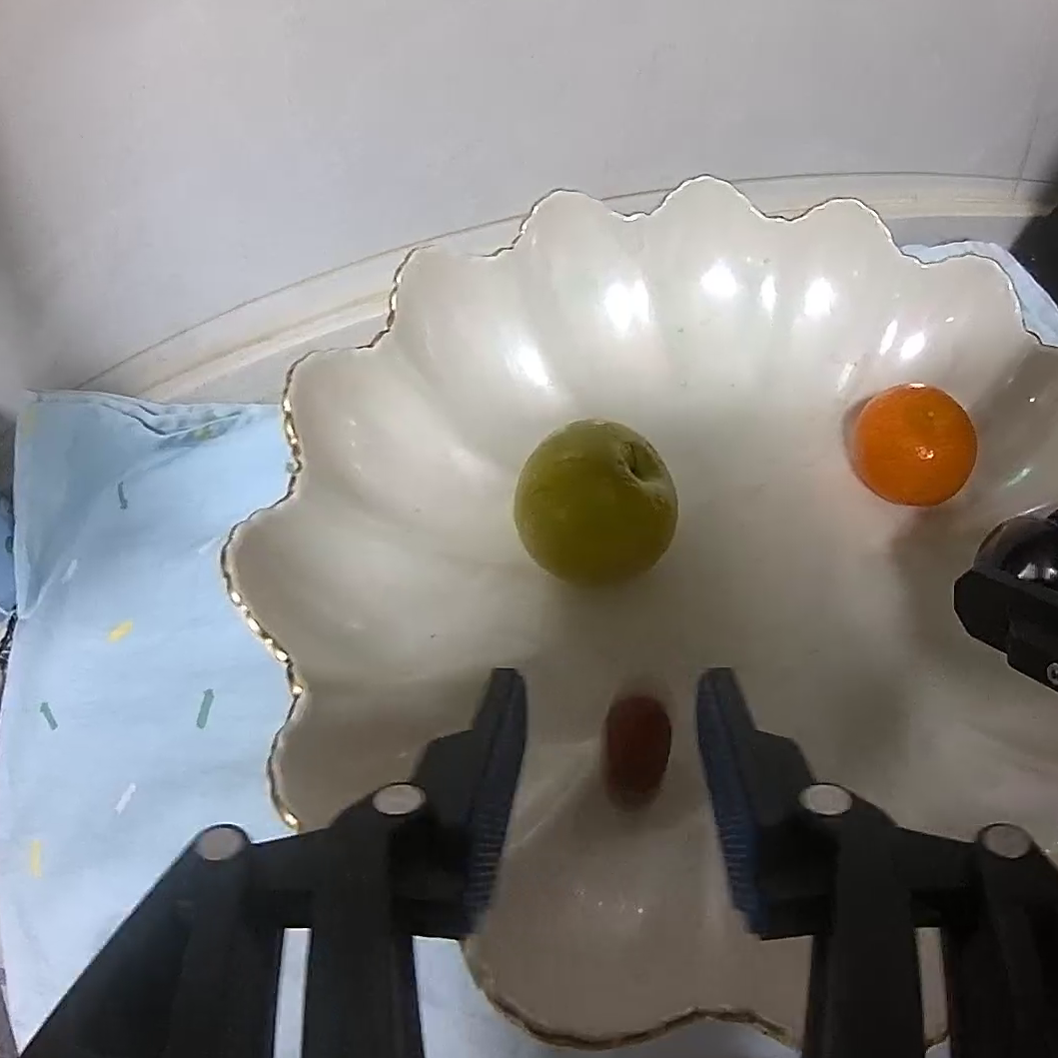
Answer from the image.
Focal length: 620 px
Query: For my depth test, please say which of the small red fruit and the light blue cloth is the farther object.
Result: the light blue cloth
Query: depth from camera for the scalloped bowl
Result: roughly 0.185 m
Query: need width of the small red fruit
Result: roughly 0.018 m
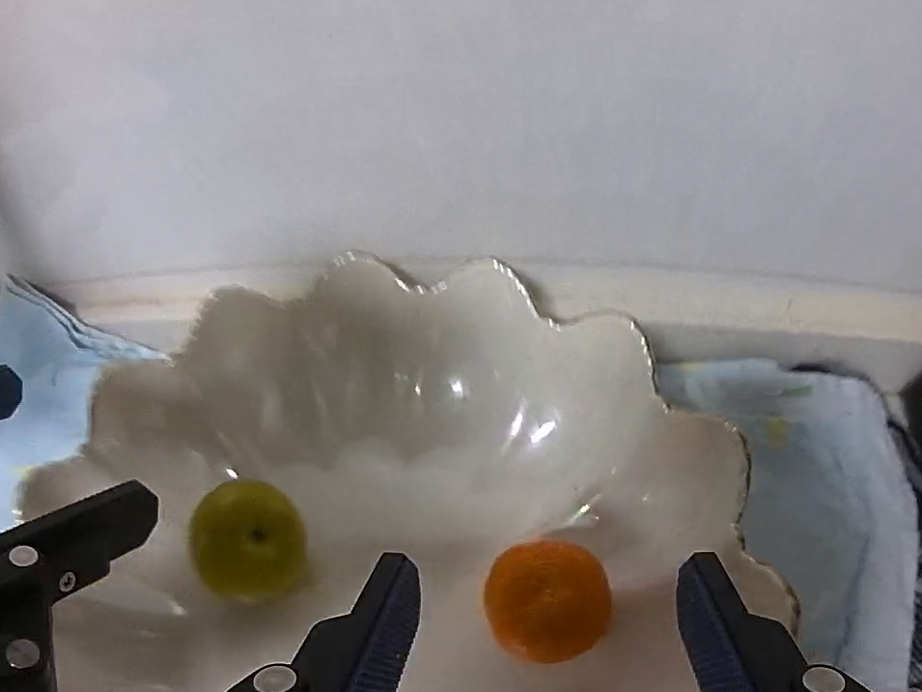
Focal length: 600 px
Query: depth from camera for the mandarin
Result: roughly 0.188 m
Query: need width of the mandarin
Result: roughly 0.045 m
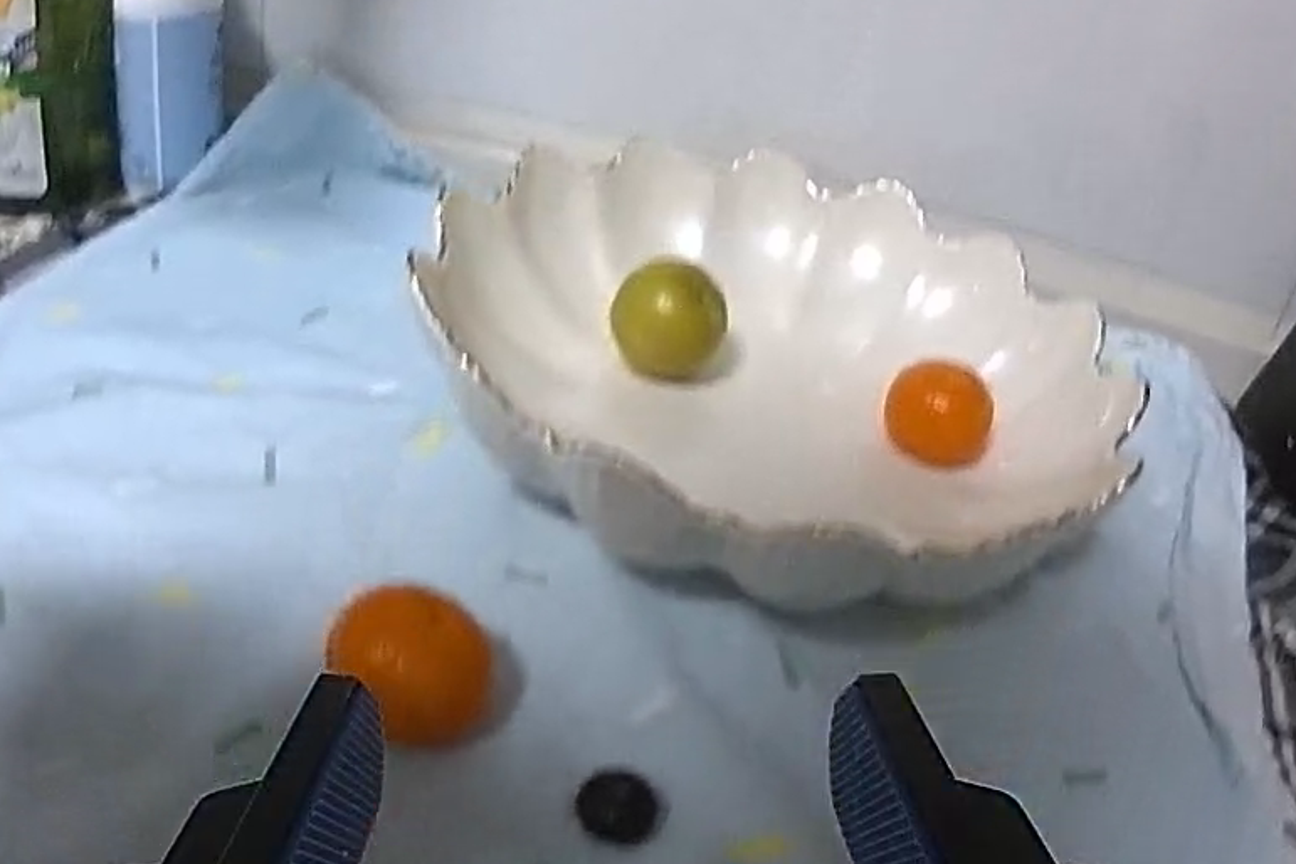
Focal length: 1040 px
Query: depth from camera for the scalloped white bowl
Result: roughly 0.276 m
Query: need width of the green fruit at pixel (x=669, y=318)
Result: roughly 0.048 m
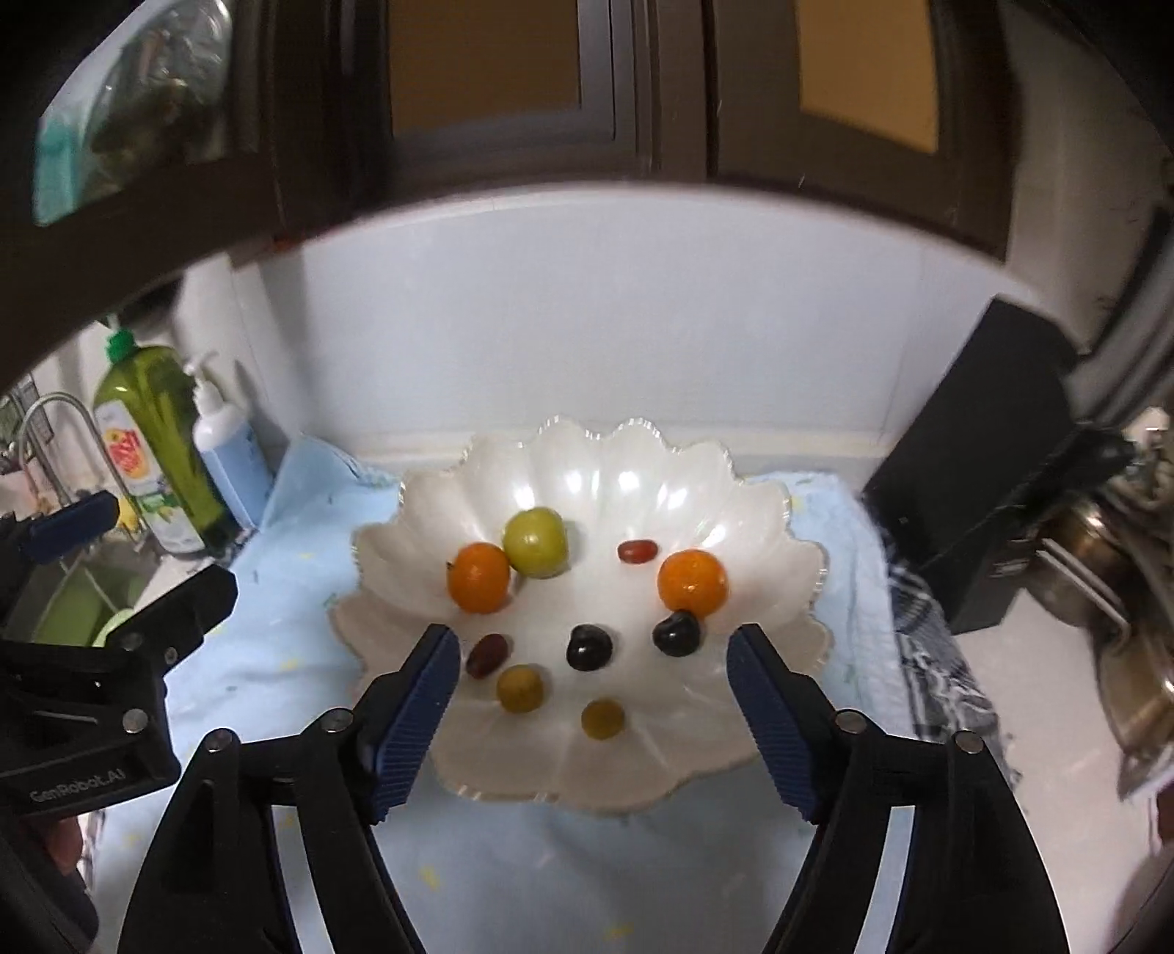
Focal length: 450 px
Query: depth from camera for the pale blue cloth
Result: roughly 0.253 m
